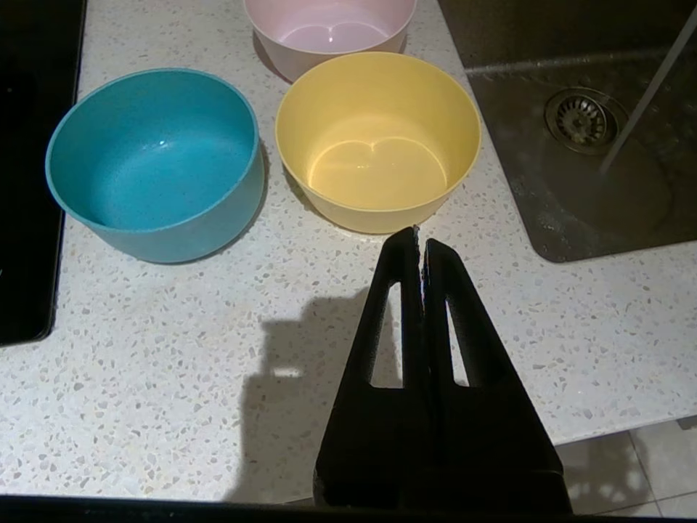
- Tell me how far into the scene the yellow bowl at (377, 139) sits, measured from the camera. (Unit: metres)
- 0.316 metres
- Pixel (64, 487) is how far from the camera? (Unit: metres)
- 0.227 metres
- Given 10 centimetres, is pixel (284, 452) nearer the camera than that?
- No
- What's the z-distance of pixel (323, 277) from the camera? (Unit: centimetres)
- 27.4 centimetres
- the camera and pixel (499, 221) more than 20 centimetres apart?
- Yes
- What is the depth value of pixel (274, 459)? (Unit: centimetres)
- 22.9 centimetres
